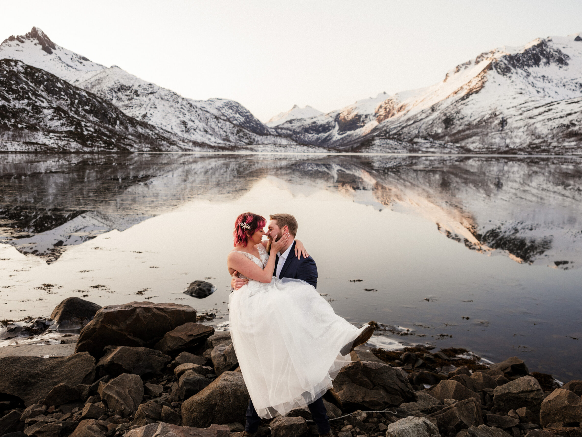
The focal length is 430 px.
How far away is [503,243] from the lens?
1796 centimetres

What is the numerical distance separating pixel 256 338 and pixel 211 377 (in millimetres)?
2745

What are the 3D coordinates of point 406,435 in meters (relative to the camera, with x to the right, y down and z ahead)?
(1.38, 2.59, 5.10)

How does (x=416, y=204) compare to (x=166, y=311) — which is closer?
(x=166, y=311)

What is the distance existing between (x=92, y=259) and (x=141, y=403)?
9385 mm

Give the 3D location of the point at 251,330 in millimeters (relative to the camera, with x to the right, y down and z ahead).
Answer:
(-469, 1330, 5065)

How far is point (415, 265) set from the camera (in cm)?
1457

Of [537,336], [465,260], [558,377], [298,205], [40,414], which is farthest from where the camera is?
[298,205]

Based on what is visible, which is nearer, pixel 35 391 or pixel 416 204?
pixel 35 391

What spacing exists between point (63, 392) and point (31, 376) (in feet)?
2.60

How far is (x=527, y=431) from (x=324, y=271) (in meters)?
8.28

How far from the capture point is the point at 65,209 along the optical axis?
23.8 metres

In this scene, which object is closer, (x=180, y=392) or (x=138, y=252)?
(x=180, y=392)

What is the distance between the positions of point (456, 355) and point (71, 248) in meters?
13.6

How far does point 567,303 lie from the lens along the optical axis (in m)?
11.2

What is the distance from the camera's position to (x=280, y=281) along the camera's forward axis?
5287mm

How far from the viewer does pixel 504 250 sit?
16806mm

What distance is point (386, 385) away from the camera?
6532mm

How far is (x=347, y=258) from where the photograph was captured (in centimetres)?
1543

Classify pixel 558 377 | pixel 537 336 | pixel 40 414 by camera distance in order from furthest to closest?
pixel 537 336, pixel 558 377, pixel 40 414

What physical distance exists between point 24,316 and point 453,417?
946cm

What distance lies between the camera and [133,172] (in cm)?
5554

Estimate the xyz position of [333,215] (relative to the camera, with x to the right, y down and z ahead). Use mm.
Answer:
(2397, -155, 23916)
